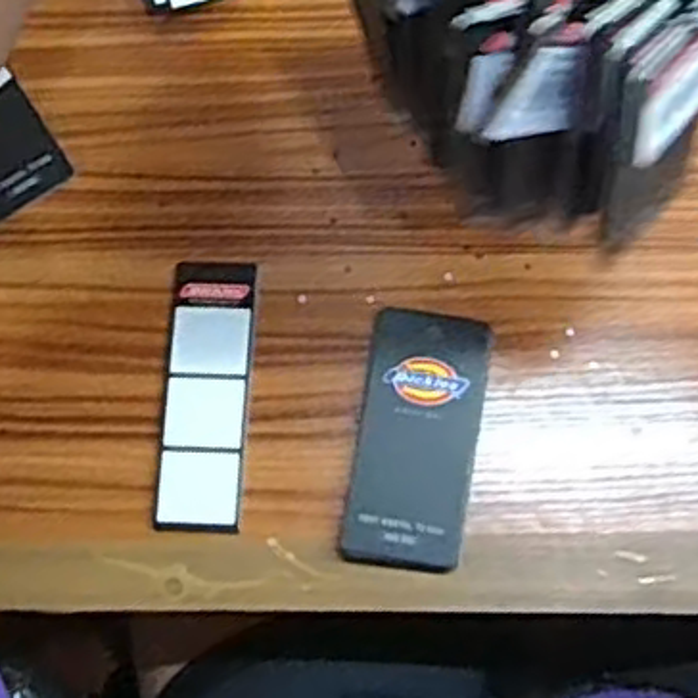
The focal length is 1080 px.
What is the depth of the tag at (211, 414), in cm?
48.4
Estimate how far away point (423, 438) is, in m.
0.465
